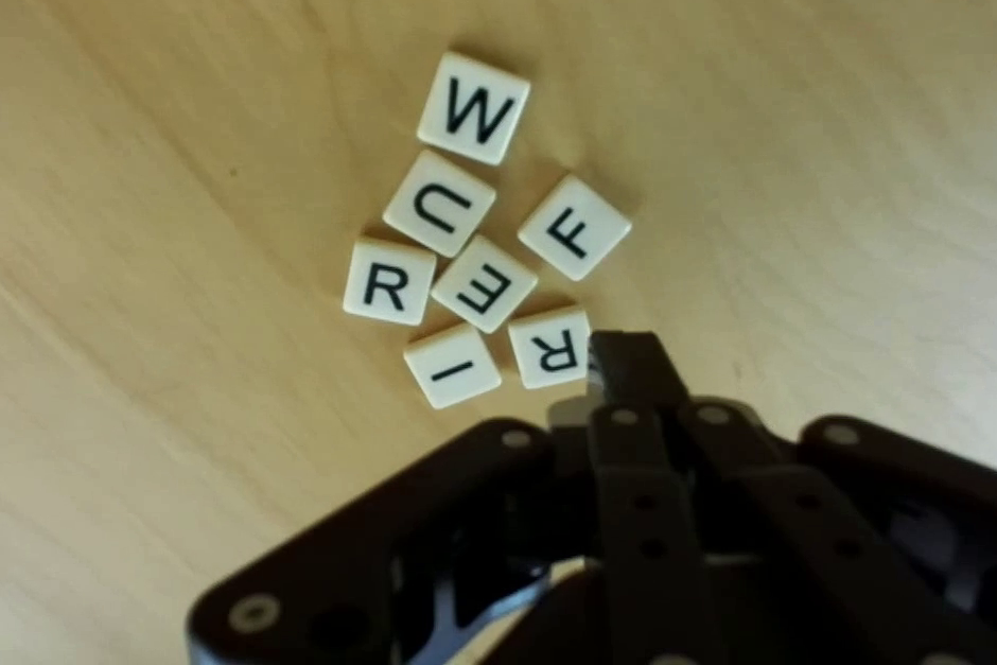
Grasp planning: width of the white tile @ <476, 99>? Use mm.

Roughly 19 mm.

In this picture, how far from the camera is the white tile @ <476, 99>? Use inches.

6.2 in or so.

